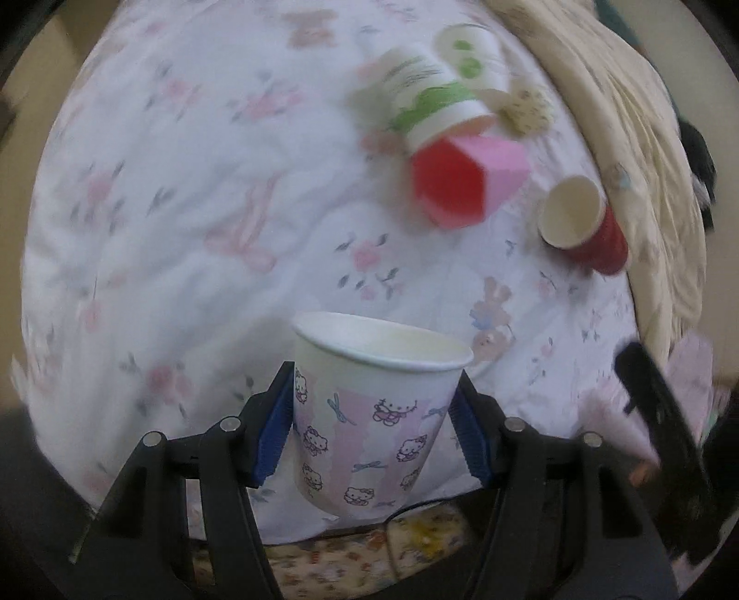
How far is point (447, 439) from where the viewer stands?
203 millimetres

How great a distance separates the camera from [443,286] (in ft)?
0.71

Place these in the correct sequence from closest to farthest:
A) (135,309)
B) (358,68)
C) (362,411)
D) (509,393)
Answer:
(362,411) → (135,309) → (358,68) → (509,393)

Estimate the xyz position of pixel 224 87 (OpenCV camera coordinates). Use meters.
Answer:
(-0.106, -0.151, 0.143)

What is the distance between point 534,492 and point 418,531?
338 millimetres

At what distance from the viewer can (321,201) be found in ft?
0.59

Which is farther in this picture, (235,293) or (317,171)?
(317,171)

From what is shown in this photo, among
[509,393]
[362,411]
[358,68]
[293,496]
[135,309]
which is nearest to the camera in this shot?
[362,411]

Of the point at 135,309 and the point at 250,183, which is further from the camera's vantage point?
the point at 250,183

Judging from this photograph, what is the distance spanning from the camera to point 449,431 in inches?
8.08

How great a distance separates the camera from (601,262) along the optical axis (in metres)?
0.24

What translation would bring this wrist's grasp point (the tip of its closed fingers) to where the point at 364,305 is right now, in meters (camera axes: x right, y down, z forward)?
(-0.004, -0.029, 0.063)

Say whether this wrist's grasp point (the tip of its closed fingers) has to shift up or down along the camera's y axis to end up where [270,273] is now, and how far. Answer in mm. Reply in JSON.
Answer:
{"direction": "up", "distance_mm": 49}

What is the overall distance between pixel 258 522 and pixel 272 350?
13.5cm

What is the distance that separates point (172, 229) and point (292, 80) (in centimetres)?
14.0

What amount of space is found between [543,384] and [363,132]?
0.30 meters

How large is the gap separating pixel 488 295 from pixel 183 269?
0.23 m

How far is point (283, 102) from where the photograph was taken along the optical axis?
0.535 ft

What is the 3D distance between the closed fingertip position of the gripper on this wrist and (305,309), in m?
0.07

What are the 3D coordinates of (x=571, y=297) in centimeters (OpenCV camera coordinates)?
(24.0, 0.2, 28.1)

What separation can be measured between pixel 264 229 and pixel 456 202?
12.6 centimetres

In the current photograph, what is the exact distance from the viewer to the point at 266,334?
0.16 m

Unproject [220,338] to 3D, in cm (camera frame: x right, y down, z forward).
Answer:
(-9.0, 2.5, 15.0)

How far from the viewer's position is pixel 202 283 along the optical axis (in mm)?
147

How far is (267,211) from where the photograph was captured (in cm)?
16.4

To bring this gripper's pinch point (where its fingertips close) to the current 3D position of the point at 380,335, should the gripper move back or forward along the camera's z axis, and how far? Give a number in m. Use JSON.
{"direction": "back", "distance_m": 0.034}

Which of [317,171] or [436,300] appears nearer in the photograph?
[317,171]
